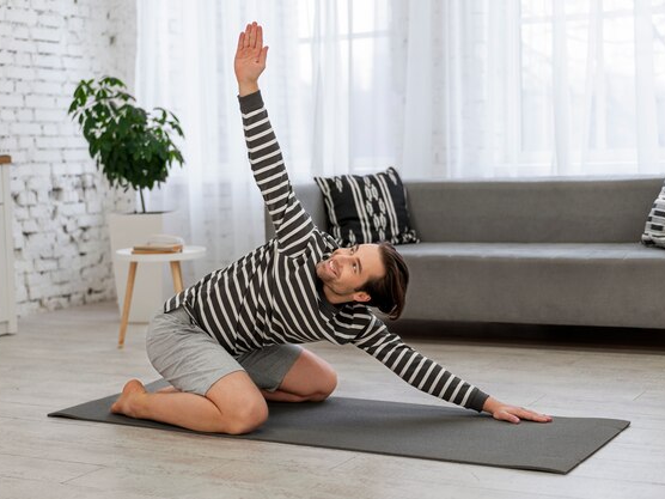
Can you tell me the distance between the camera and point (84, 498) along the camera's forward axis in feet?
8.29

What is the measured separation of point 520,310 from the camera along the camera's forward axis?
4.37 metres

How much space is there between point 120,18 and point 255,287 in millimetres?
3588

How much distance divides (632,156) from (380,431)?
2.46 meters

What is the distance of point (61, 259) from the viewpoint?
595cm

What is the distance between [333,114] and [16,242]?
1.74 meters

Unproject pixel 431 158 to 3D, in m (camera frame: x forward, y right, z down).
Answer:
(5.41, 0.48, -0.44)

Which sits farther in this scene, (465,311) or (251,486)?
(465,311)

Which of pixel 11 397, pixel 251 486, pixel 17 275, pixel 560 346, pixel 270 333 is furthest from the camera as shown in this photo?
pixel 17 275

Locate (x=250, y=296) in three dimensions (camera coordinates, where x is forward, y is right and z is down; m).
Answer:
(3.09, -0.23, 0.13)

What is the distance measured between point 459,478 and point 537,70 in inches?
116

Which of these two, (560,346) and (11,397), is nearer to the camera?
(11,397)

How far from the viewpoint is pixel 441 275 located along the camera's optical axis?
14.8 ft

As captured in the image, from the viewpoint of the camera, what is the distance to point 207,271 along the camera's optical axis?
607cm

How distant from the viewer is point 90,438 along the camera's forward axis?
309cm

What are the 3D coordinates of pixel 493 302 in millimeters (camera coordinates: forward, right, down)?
(4415, 635, 208)

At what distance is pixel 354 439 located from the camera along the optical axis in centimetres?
296

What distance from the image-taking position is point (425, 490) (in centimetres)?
253

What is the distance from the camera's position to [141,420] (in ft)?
10.6

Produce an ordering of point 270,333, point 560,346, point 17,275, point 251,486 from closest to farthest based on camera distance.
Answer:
point 251,486 < point 270,333 < point 560,346 < point 17,275

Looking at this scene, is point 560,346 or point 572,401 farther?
point 560,346

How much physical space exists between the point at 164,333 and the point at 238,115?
293cm

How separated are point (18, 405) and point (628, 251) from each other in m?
2.30
